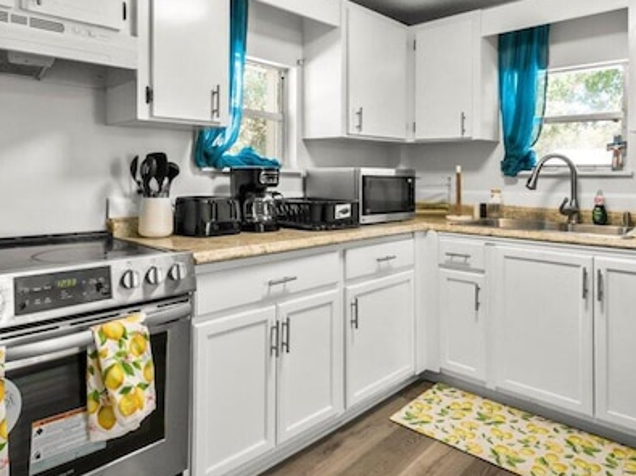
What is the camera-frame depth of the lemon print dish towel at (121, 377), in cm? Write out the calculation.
Opposite edges: (114, 319), (123, 436)
True size across the line of sight ≈ 34.1 cm
Size in pixels = √((123 − 114)² + (436 − 319)²) = 117 px
Focal length ≈ 490 px
Depth = focal length × true size / size in pixels = 490 × 34.1 / 117 = 142.8 cm
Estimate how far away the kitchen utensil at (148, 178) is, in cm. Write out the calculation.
Opposite edges: (149, 154), (149, 196)
True size across the line of sight ≈ 18.7 cm
Size in pixels = 196 − 154 = 42 px
Depth = focal length × true size / size in pixels = 490 × 18.7 / 42 = 218.2 cm
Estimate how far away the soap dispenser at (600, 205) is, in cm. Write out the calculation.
Opposite edges: (599, 189), (599, 225)
True size across the line of sight ≈ 20.5 cm
Size in pixels = 225 − 189 = 36 px
Depth = focal length × true size / size in pixels = 490 × 20.5 / 36 = 279.0 cm
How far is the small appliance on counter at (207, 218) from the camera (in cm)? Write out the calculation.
Opposite edges: (173, 216), (240, 216)
True size across the line of sight ≈ 29.7 cm
Size in pixels = 240 − 173 = 67 px
Depth = focal length × true size / size in pixels = 490 × 29.7 / 67 = 217.2 cm
